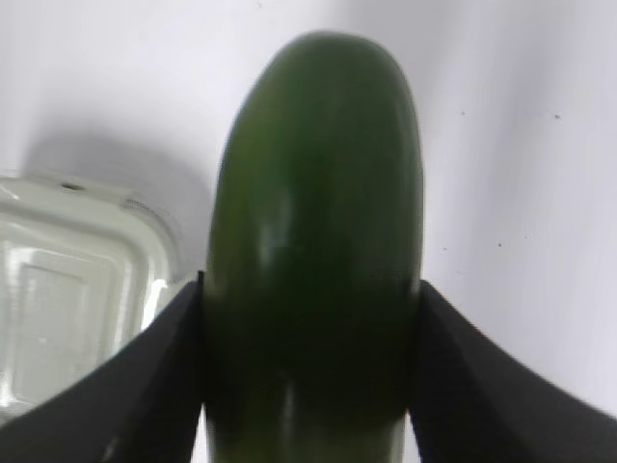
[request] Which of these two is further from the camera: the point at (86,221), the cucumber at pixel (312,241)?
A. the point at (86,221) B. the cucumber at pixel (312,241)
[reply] A
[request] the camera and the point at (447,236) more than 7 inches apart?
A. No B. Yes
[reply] B
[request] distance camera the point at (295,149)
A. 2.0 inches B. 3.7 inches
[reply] B
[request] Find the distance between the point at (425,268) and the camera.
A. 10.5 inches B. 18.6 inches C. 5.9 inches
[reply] A
